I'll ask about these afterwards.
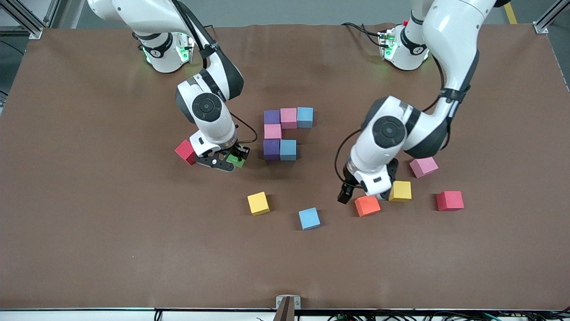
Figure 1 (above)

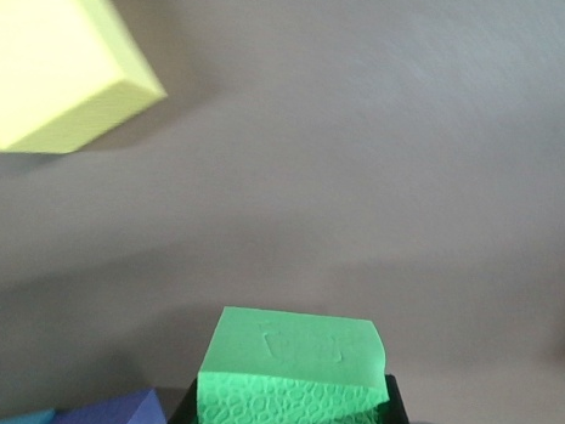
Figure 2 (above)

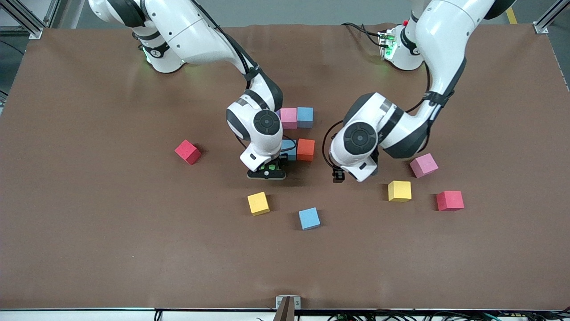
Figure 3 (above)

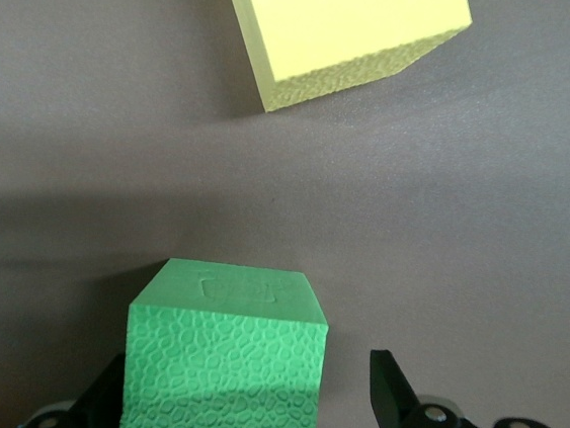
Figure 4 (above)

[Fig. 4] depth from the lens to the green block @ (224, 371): 114 millimetres
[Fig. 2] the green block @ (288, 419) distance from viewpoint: 134 millimetres
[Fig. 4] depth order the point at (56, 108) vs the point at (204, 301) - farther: the point at (56, 108)
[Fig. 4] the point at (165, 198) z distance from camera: 168 millimetres
